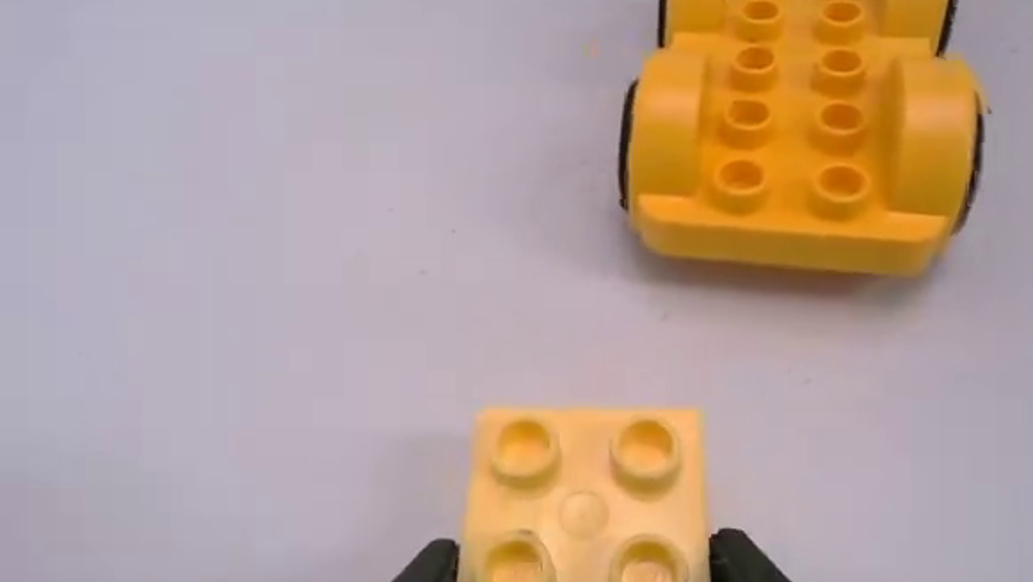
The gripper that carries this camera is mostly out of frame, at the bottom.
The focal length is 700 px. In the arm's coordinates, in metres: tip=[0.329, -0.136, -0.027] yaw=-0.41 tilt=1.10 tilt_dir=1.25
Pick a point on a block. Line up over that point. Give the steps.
Block: at (585, 509)
Going straight down, the gripper lands at: (587, 572)
Gap right in the picture ≈ 0.001 m
Gap up in the picture ≈ 0.006 m
Picture right, in the arm's axes = (cos(yaw), sin(yaw)) = (cos(-0.41), sin(-0.41)) = (0.917, -0.399)
Picture up, in the arm's axes = (-sin(yaw), cos(yaw)) = (0.399, 0.917)
Move = gap right · picture right + gap up · picture up = 0.001 · (0.917, -0.399) + 0.006 · (0.399, 0.917) = (0.003, 0.005) m
Goal = tip + move = (0.329, -0.136) + (0.003, 0.005) = (0.332, -0.131) m
Distance to move = √(0.003² + 0.005²) = 0.006 m
Lined up to begin with (within 0.02 m)? 0.006 < 0.02, so yes
